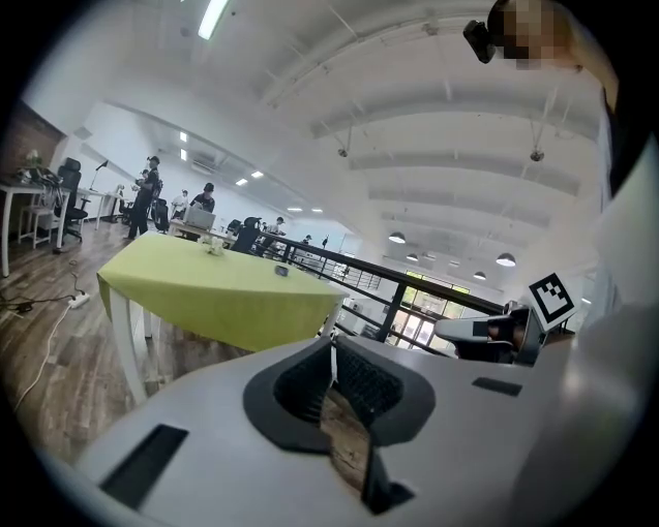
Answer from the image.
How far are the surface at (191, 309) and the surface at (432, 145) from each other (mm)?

4099 millimetres

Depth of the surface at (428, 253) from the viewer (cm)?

586.9 centimetres

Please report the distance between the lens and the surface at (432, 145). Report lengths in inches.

93.3 inches

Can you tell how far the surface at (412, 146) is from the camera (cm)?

264.9 centimetres

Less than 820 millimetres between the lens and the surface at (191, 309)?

Yes

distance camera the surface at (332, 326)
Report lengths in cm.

109.6 centimetres

